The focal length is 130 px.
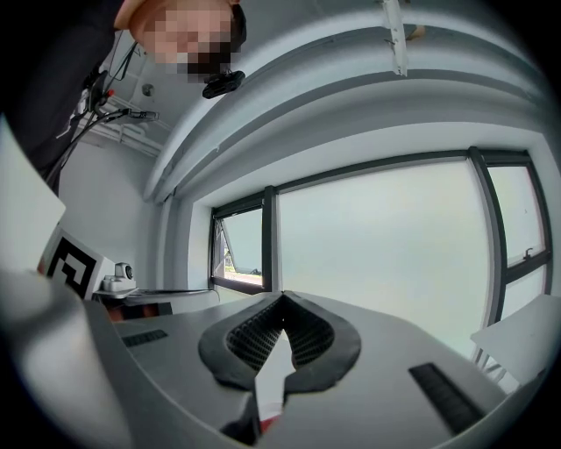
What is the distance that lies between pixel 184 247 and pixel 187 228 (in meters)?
0.223

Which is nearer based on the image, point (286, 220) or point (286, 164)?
point (286, 164)

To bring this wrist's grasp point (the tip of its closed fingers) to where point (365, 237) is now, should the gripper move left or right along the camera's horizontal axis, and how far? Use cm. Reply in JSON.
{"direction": "right", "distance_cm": 51.9}

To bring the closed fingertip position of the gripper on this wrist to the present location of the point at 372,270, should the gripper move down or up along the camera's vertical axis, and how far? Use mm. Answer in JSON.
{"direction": "down", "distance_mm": 219}

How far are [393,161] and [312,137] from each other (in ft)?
1.771

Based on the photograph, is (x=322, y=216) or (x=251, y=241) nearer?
(x=322, y=216)

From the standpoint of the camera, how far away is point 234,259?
1.542 metres

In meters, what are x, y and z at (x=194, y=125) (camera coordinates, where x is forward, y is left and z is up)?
(0.625, 0.561, 0.632)

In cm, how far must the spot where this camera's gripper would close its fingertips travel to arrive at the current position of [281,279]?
95.2

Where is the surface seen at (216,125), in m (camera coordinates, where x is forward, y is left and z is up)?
(0.654, 0.414, 0.618)

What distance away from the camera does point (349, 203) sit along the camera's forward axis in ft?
2.716

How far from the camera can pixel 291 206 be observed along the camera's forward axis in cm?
105.3

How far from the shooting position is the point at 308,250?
92.7cm

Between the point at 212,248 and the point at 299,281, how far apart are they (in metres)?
1.084

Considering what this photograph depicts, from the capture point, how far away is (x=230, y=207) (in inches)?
53.91

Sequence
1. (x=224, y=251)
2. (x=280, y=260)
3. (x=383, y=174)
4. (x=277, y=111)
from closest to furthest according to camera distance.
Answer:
(x=277, y=111) → (x=383, y=174) → (x=280, y=260) → (x=224, y=251)

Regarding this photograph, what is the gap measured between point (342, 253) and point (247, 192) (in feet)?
3.070

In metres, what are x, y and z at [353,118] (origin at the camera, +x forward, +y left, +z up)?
(0.536, -0.373, 0.564)

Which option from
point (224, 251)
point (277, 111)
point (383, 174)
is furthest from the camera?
point (224, 251)

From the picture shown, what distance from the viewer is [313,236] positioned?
0.924m

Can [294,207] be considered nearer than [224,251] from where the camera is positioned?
Yes

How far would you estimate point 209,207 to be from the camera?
1.487 meters

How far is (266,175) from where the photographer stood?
35.96 inches

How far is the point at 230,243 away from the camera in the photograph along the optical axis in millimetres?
1554

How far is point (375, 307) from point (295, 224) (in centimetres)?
78.3

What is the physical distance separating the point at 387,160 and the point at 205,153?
1278 mm

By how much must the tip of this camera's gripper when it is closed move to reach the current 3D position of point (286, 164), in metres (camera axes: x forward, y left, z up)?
(0.687, -0.028, 0.441)
